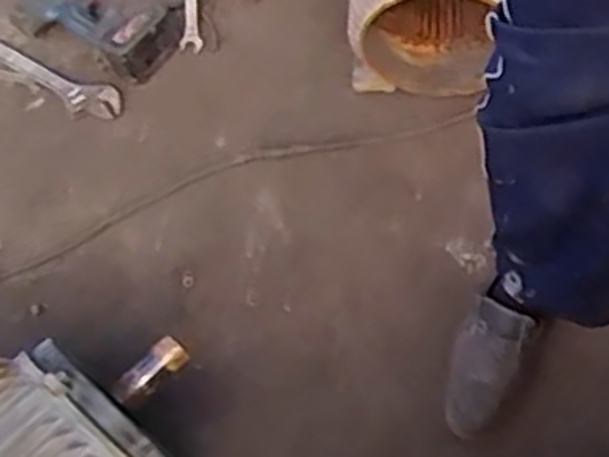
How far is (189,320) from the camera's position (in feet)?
3.878

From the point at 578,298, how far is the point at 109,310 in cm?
61.2

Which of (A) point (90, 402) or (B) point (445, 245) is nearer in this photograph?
(A) point (90, 402)

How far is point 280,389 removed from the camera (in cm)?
113.6

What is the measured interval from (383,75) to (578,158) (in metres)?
0.523

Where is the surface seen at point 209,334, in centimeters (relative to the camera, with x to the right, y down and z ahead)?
(-11.6, 13.4, 116.7)

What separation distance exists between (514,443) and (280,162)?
505 mm

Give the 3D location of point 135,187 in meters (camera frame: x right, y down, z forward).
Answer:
(-0.229, -0.057, 1.293)

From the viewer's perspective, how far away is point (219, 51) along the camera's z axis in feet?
4.564

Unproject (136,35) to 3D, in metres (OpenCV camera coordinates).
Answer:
(-0.234, -0.277, 1.332)

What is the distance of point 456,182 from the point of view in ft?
4.162

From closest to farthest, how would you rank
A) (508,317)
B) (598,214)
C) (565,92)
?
(565,92)
(598,214)
(508,317)

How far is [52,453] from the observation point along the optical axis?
897mm

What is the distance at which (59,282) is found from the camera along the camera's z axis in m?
1.270

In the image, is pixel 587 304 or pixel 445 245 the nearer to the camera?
pixel 587 304

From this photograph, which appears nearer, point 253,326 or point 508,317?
point 508,317

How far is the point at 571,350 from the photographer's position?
1.129m

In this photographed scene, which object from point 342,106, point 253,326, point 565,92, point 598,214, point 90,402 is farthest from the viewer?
point 342,106

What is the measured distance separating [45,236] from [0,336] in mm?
144

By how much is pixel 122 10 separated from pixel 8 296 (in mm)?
455

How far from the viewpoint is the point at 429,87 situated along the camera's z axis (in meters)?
1.304

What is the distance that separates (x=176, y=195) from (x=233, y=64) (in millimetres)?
238

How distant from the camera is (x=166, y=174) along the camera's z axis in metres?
1.296
